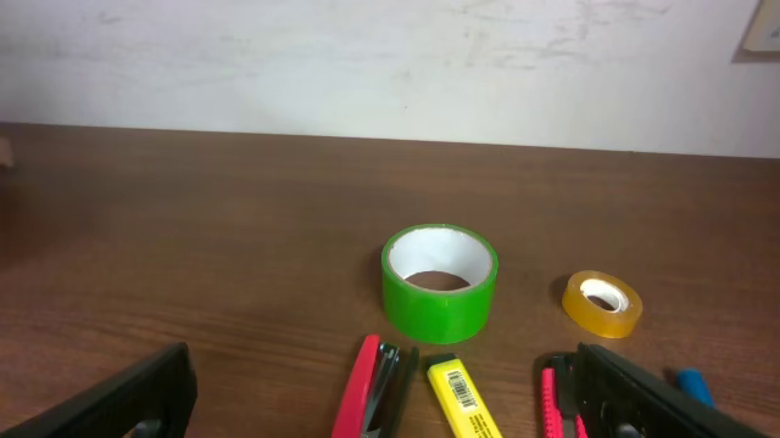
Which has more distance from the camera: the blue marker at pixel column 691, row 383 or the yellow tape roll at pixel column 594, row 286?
yellow tape roll

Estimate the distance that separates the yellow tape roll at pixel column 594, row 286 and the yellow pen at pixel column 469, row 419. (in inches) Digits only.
6.5

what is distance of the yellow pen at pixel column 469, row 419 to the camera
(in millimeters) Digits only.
231

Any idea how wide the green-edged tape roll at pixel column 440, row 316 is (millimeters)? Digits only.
80

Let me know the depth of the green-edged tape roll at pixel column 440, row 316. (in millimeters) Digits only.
279

